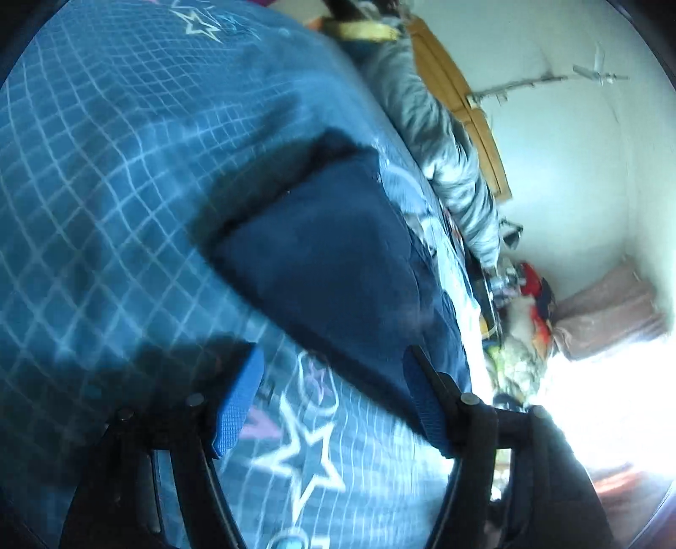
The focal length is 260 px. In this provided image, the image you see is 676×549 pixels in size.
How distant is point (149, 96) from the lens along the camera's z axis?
0.333 feet

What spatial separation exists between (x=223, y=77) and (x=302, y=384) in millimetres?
264

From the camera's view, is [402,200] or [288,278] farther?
[402,200]

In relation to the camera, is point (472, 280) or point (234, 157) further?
point (472, 280)

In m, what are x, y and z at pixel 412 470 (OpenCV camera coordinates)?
(0.091, 0.216, 0.238)

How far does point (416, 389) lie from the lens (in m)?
0.094

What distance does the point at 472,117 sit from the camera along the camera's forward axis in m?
1.348

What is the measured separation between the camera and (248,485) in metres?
0.097

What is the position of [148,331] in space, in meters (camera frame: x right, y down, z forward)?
(-0.077, 0.019, 0.088)

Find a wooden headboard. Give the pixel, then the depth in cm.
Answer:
(456, 93), 125.9 cm

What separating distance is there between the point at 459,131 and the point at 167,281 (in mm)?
1501

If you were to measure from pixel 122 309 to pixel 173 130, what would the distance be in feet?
0.366

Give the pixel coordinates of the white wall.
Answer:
(570,168)

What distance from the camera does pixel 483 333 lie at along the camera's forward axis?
1711 millimetres

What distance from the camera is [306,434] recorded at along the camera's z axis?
0.463 feet

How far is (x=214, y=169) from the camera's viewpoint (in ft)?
0.464

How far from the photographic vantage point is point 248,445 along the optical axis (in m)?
0.108

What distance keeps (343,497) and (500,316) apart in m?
2.134
